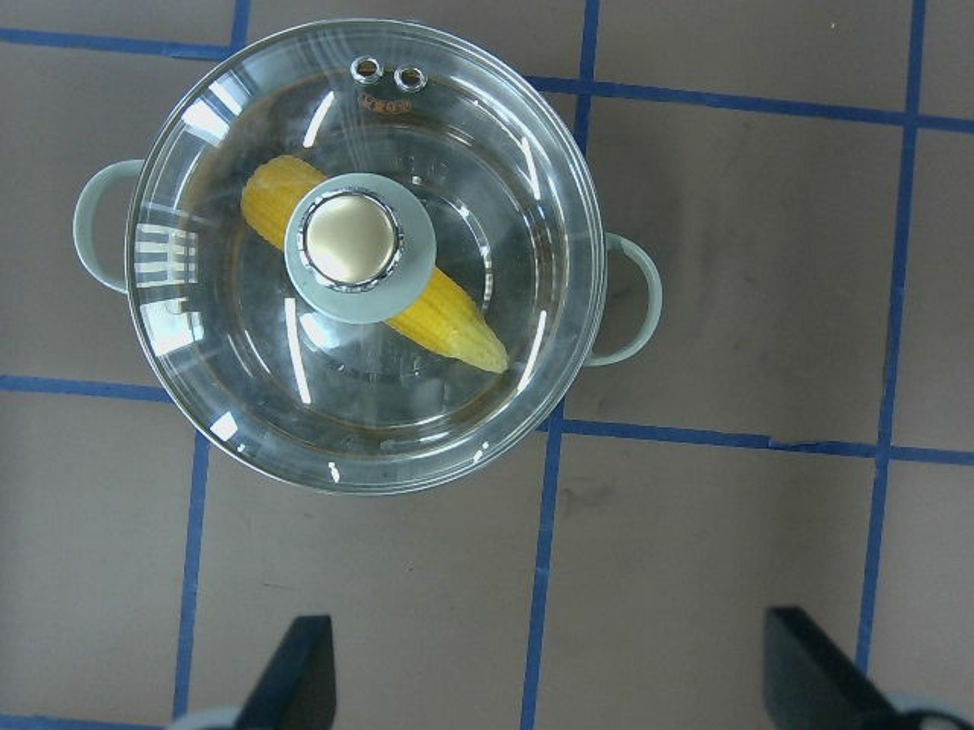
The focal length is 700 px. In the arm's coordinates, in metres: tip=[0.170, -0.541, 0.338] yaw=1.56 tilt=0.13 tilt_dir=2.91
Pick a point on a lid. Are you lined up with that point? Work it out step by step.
Lid: at (451, 323)
Spot straight below the gripper: (496, 465)
Error right in the image ≈ -0.027 m
Error up in the image ≈ 0.093 m
Image right, in the arm's axes = (cos(yaw), sin(yaw)) = (cos(1.56), sin(1.56)) = (0.011, 1.000)
Image up, in the arm's axes = (-sin(yaw), cos(yaw)) = (-1.000, 0.011)
Move = error right · image right + error up · image up = -0.027 · (0.011, 1.000) + 0.093 · (-1.000, 0.011) = (-0.093, -0.026) m
Goal = tip + move = (0.170, -0.541) + (-0.093, -0.026) = (0.077, -0.567) m
Length of the move = √((-0.093)² + (-0.026)²) = 0.097 m
Lined up (within 0.02 m)? 0.097 ≥ 0.02, so no
